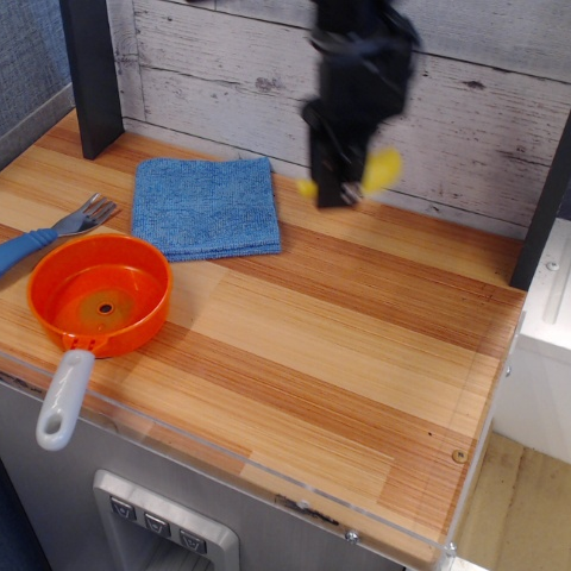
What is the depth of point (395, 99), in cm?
40.4
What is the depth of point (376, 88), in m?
0.398
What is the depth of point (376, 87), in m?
0.398
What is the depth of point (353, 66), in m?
0.388
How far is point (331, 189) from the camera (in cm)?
44.2
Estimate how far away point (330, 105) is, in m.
0.404
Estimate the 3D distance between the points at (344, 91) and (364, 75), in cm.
1.4
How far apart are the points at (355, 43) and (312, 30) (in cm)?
2.6
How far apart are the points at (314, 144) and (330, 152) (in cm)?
4.9
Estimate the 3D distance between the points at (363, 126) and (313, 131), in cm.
5.5
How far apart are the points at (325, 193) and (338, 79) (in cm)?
7.1
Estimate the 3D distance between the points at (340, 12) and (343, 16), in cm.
0.2
